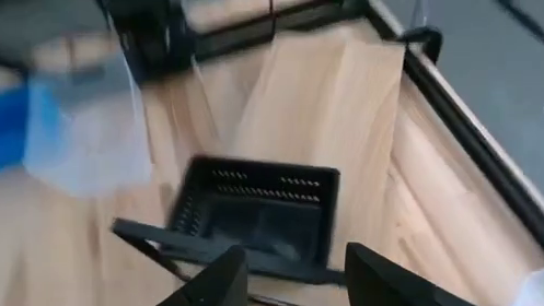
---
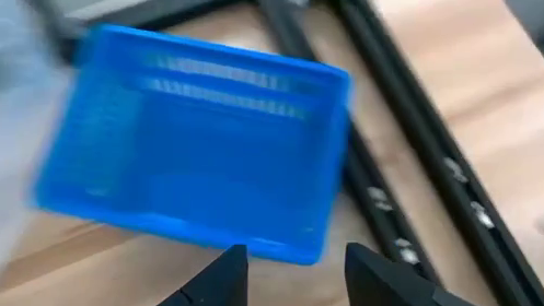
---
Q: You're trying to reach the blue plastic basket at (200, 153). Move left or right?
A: left
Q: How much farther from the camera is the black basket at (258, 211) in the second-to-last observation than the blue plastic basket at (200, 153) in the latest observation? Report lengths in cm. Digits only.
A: 13.5
